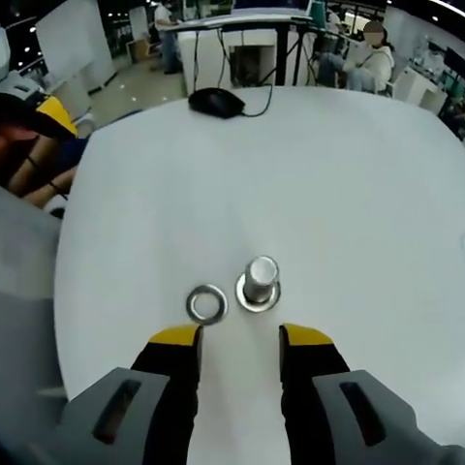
1. Verify: width of the small washer at pixel (211,290) > 2 cm? True or false?
True
2. Depth reading at the small washer at pixel (211,290)? (in centimetres)
17.2 cm
